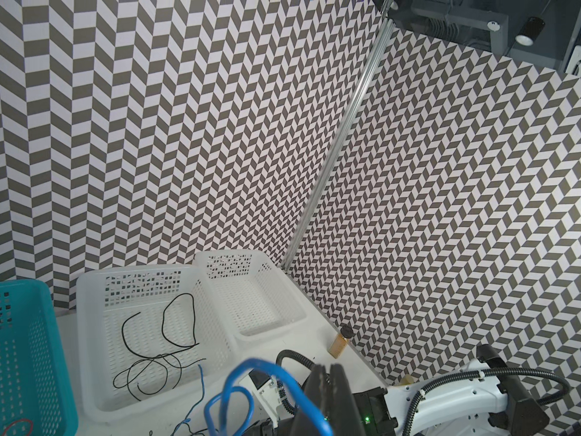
From where the camera stands, is point [255, 137] or point [136, 99] closer?
Answer:
point [136, 99]
Pick the nearer of point [47, 375] and point [487, 109].
Answer:
point [47, 375]
Given point [575, 165] and point [255, 169], return the one closer to the camera.
Answer:
point [575, 165]
